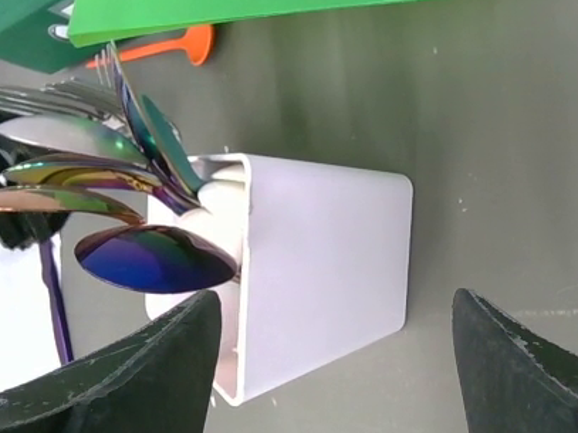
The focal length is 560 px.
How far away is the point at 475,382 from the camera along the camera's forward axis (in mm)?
120

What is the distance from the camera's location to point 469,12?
0.286 m

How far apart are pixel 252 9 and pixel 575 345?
222 mm

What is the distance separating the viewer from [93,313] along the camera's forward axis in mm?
518

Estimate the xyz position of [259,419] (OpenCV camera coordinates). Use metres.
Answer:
(-0.020, 0.142, 0.390)

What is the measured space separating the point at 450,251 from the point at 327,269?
8.7cm

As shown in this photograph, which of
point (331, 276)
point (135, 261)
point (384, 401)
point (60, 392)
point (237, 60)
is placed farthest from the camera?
point (237, 60)

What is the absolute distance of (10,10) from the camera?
0.442 m

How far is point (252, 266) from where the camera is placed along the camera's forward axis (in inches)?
8.17

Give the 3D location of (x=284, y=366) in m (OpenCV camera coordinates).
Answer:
(-0.001, 0.062, 0.228)

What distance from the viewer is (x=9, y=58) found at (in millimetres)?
493

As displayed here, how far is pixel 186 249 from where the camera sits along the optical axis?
0.604ft

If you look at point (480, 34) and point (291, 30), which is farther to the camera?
point (291, 30)

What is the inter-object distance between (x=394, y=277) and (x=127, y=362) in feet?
0.725

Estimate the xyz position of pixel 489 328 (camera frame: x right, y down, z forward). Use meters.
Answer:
(0.041, 0.023, 0.109)

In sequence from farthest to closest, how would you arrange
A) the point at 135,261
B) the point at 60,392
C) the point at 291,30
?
1. the point at 291,30
2. the point at 135,261
3. the point at 60,392

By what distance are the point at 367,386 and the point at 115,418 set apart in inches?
10.66

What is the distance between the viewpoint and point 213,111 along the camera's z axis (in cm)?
41.2

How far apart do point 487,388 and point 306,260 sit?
0.426ft

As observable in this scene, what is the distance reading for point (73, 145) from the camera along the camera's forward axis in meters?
0.206

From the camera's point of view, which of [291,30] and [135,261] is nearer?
[135,261]

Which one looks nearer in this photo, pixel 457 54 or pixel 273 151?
pixel 457 54

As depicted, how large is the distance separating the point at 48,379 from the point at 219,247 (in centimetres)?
10.9
